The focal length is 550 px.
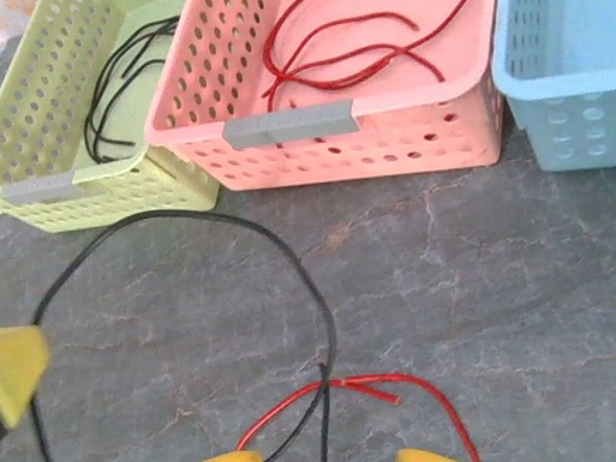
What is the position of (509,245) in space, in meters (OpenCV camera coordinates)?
(0.108, 0.008, 0.292)

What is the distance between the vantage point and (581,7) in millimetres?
332

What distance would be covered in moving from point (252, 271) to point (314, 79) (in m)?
0.152

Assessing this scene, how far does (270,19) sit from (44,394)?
1.148ft

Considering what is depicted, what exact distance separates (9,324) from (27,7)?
16.85 inches

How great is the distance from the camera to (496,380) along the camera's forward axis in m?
0.265

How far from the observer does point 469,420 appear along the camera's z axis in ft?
0.861

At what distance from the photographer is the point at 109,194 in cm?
40.7

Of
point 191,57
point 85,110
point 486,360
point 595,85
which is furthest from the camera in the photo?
point 85,110

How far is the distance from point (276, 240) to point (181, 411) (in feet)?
0.416

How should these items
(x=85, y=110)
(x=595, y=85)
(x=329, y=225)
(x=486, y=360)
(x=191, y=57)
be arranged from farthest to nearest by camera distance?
(x=85, y=110) → (x=191, y=57) → (x=329, y=225) → (x=486, y=360) → (x=595, y=85)

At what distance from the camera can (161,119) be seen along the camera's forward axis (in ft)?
1.174

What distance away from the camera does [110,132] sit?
52.9 cm

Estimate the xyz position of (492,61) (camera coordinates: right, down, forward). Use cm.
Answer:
(8.1, -7.4, 24.3)

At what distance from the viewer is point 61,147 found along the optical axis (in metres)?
0.529

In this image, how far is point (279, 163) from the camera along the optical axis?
1.159 ft

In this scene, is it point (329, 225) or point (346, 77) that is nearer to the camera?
point (329, 225)

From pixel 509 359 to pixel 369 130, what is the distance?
0.138 meters

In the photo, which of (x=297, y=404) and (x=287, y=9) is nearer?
(x=297, y=404)

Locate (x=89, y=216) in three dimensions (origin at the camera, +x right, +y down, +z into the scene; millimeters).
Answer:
(-176, -11, 453)

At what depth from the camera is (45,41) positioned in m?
0.532

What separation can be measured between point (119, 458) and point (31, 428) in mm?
99
